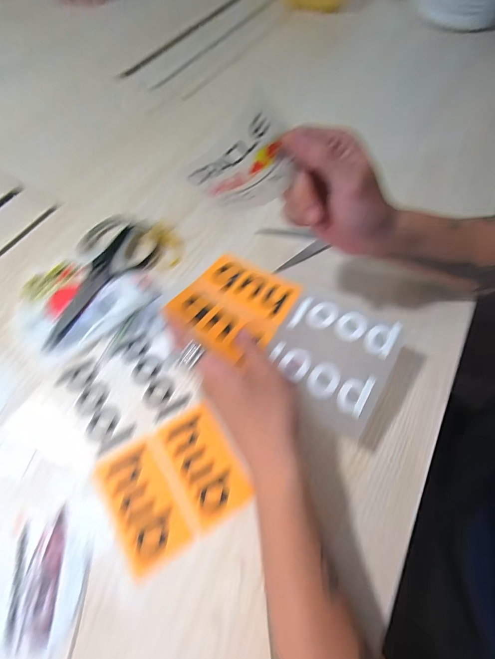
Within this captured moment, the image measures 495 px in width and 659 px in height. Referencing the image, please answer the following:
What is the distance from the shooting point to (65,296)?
37.3 centimetres

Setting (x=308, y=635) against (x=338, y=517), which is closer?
(x=308, y=635)

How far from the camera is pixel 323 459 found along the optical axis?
0.302 meters

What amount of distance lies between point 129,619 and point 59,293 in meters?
0.316

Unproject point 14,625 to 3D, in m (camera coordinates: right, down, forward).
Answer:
(-0.172, 0.219, 0.242)

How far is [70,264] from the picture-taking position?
15.48 inches

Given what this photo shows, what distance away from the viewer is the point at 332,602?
0.208 m

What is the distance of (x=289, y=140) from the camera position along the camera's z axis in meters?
0.235

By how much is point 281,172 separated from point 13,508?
13.91 inches

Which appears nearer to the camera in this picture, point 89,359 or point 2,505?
point 2,505

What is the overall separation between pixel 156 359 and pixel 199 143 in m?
0.548

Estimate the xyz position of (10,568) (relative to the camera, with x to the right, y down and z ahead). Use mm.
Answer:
(-188, 189, 260)

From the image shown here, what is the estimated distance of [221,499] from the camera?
28.5cm

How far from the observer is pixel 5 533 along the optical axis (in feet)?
0.889

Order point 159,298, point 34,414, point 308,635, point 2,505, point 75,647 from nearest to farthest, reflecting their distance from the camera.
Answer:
point 308,635
point 75,647
point 2,505
point 34,414
point 159,298

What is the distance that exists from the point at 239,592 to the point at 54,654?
13.6 centimetres

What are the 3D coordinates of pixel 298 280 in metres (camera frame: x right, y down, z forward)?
(0.061, -0.059, 0.397)

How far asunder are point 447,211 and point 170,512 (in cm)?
65.8

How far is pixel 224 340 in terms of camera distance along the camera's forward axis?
0.992ft

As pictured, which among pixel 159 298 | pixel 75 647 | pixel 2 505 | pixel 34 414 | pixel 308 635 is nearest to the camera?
pixel 308 635

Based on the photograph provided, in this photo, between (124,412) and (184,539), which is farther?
(124,412)

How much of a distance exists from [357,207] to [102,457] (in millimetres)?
306

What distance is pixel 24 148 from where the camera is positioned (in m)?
0.842
